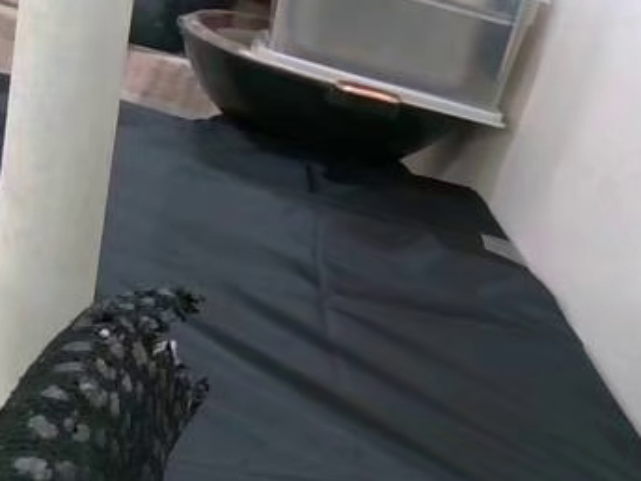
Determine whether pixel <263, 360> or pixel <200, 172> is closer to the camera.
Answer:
pixel <263, 360>
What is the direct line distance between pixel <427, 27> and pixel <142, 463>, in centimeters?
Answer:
about 79.7 cm
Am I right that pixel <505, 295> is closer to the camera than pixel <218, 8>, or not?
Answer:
yes
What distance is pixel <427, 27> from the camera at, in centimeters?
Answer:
about 82.3 cm
